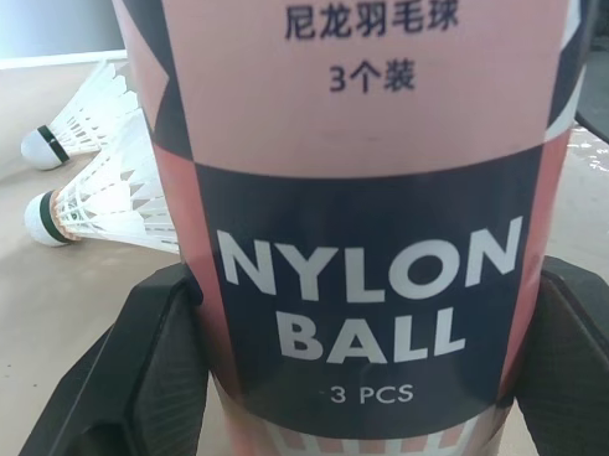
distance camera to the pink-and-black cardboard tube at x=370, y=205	6 centimeters.
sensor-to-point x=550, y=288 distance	7 centimeters.
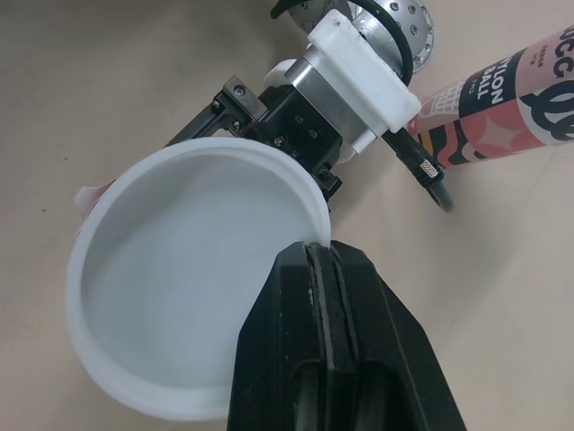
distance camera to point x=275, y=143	16 centimeters.
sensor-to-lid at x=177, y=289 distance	10 centimeters.
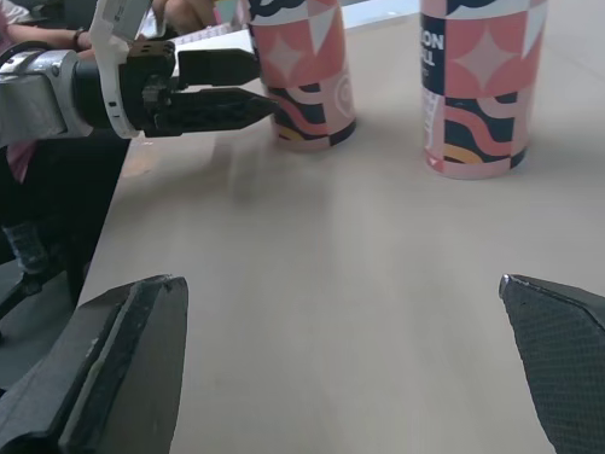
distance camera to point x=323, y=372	20 centimeters.
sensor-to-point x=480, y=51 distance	24 centimeters.
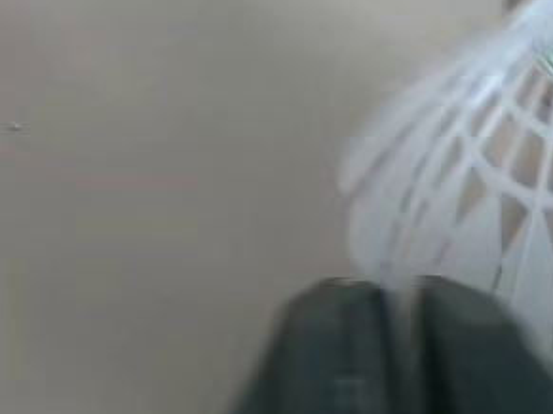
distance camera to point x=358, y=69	13 centimeters.
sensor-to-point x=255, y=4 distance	14 centimeters.
